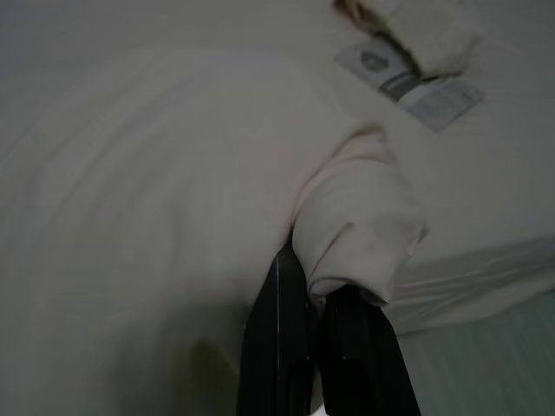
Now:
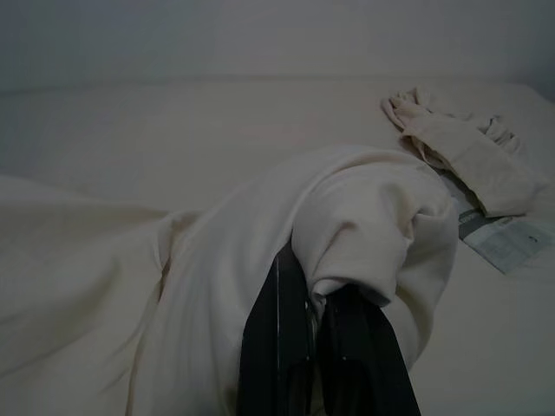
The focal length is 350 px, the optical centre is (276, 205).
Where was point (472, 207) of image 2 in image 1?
[407, 69]
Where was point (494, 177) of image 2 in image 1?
[431, 32]
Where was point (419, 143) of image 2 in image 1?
[352, 3]
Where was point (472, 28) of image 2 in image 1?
out of view
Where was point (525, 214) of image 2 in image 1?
[461, 73]
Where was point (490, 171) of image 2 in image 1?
[426, 26]
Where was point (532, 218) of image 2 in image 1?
[467, 77]
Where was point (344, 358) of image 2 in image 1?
on the gripper
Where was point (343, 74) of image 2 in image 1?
out of view
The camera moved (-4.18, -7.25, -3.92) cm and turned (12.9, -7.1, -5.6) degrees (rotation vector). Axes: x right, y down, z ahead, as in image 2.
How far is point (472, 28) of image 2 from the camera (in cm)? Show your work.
Same point in image 1: out of view, so can't triangulate
Depth by eye ≈ 89.1 cm
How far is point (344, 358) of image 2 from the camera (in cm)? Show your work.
Same point in image 1: it moves with the camera, so can't triangulate
Depth by eye ≈ 6.7 cm
